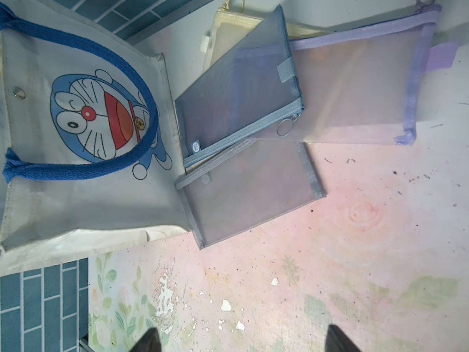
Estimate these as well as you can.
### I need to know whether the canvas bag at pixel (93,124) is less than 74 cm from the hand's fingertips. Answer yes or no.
Yes

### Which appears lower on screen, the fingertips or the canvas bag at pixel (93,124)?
The fingertips

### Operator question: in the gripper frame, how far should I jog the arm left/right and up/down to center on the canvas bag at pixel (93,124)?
18.5 cm left, 3.2 cm up

